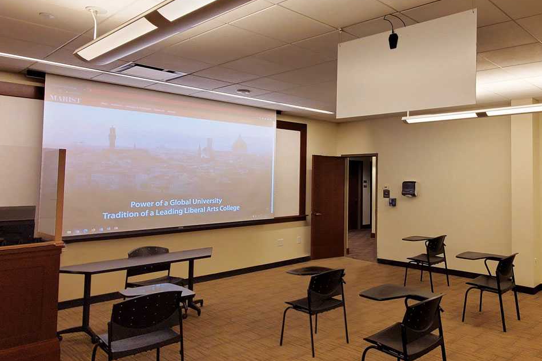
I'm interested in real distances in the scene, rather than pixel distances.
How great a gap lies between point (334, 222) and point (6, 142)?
6044 mm

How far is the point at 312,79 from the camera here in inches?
195

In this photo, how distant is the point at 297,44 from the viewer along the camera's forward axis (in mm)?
3664

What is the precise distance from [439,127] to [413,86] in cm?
486

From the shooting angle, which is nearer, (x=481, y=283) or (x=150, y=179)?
(x=481, y=283)

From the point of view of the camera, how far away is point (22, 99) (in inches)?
192

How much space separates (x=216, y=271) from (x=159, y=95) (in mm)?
3028

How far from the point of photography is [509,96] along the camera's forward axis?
18.6ft

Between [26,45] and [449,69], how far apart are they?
3.85 metres

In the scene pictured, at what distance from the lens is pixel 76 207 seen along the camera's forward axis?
5171 mm

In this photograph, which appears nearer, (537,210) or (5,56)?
(5,56)

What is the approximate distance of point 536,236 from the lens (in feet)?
19.2

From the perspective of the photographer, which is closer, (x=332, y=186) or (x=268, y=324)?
(x=268, y=324)

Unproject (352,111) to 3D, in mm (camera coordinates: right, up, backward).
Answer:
(666, 567, -3179)

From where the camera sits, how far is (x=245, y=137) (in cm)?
697

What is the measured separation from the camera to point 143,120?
5746 millimetres

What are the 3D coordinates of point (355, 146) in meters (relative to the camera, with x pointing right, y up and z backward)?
(1.87, 0.74, -8.56)

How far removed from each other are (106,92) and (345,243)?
5.83 metres

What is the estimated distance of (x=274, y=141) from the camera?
745cm

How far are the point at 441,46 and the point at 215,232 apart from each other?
4.83 m

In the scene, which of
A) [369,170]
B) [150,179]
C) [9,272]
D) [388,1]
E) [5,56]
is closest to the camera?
[388,1]

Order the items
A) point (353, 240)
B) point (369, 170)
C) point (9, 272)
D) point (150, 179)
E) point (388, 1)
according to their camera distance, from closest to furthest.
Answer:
1. point (388, 1)
2. point (9, 272)
3. point (150, 179)
4. point (353, 240)
5. point (369, 170)

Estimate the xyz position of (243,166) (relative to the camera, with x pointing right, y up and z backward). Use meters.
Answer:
(-0.49, 0.26, -6.99)
